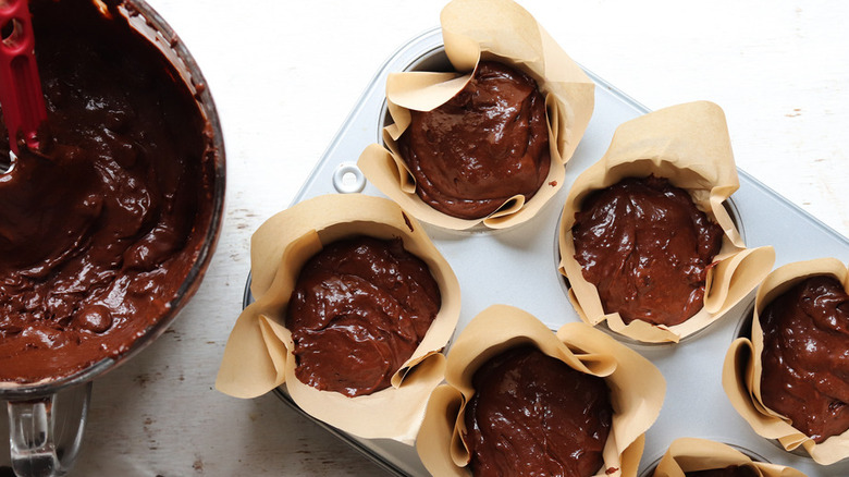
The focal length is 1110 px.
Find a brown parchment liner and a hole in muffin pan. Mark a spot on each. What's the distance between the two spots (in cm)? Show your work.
Brown parchment liner: pixel (274, 342), depth ~ 42.6 cm
Hole in muffin pan: pixel (604, 325), depth ~ 44.0 cm
Gap across the image ~ 12.9 cm
Depth gap = 44.0 - 42.6 = 1.4 cm
Distance = sqrt(gap across the image**2 + depth gap**2) = sqrt(12.9**2 + 1.4**2) = 13.0 cm
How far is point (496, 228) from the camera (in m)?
0.435
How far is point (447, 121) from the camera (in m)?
0.439
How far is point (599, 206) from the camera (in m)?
0.444
